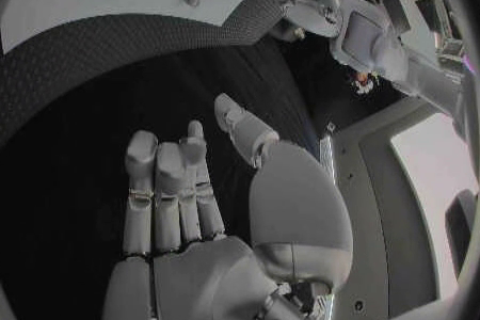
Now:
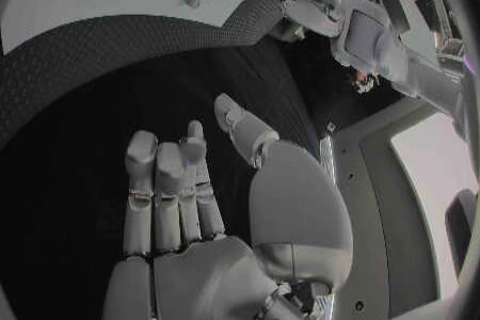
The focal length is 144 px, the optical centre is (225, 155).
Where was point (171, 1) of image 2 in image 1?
[171, 0]
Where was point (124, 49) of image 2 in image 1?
[123, 48]
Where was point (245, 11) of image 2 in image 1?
[245, 10]
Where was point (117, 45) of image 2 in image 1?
[117, 44]
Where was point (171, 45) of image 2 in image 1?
[171, 44]
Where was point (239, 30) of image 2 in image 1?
[239, 30]
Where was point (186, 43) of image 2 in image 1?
[186, 42]
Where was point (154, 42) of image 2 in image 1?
[153, 41]
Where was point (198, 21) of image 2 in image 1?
[198, 21]
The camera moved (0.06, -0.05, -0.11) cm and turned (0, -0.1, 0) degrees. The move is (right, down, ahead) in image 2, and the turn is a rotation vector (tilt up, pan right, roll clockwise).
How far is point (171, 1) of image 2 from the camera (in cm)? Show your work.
In image 1: (171, 0)
Lens distortion: too large to triangulate
Estimated depth ≈ 15.3 cm
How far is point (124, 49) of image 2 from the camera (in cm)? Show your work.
In image 1: (123, 48)
Lens distortion: too large to triangulate
Estimated depth ≈ 16.4 cm
